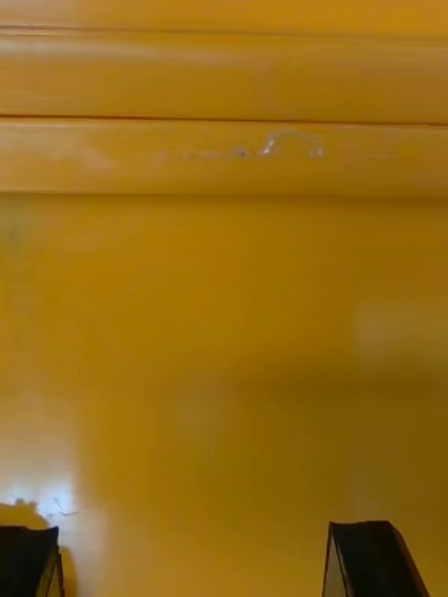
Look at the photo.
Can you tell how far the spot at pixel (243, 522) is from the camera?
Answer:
about 9.2 in
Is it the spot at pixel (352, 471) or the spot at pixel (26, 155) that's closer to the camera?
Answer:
the spot at pixel (26, 155)
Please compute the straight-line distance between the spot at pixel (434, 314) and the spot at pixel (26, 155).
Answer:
about 5.8 in
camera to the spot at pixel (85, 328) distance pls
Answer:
about 8.0 in
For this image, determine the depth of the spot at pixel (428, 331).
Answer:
about 8.4 in
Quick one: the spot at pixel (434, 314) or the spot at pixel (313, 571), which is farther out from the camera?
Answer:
the spot at pixel (313, 571)
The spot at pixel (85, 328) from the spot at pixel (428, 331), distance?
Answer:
about 4.5 in
